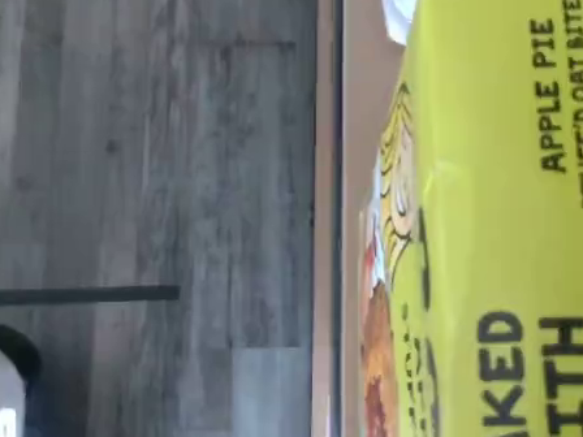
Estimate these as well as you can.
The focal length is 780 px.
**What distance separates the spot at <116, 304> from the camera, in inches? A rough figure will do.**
40 inches

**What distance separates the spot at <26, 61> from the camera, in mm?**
1094 millimeters

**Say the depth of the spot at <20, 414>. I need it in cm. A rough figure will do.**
73 centimeters

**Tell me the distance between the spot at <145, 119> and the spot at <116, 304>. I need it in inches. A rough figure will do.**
10 inches

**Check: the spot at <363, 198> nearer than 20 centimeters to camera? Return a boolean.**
false

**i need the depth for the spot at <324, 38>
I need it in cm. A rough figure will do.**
103 centimeters

